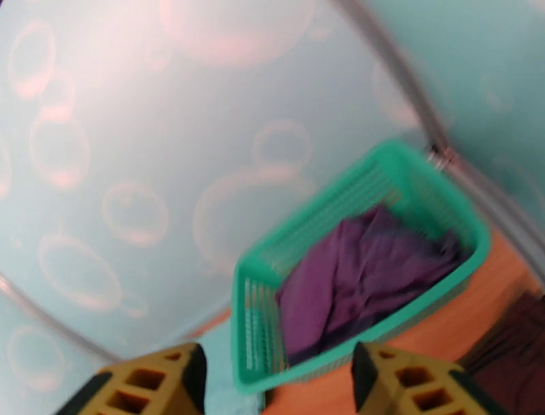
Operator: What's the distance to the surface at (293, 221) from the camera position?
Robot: 46 cm
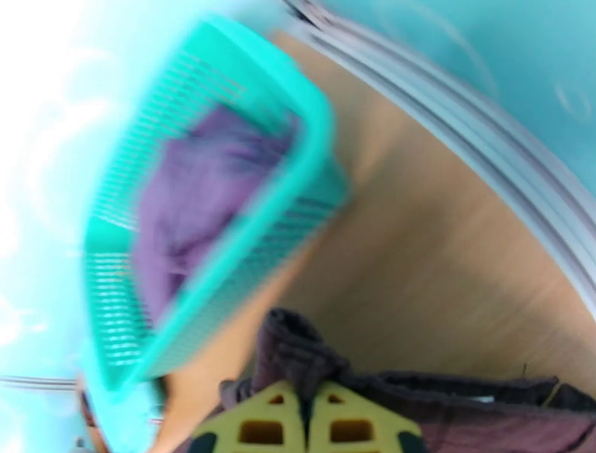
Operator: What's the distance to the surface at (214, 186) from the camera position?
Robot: 20 cm
